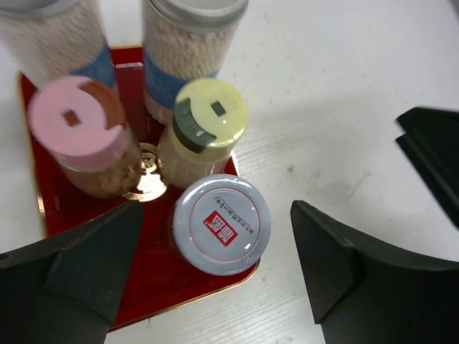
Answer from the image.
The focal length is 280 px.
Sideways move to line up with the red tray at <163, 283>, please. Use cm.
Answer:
4.9 cm left
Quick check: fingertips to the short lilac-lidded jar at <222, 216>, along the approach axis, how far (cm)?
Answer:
About 0.8 cm
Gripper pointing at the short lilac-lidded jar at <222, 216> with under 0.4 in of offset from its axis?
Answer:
No
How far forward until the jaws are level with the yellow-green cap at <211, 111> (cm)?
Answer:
About 5.7 cm
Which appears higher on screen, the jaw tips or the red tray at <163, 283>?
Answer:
The jaw tips
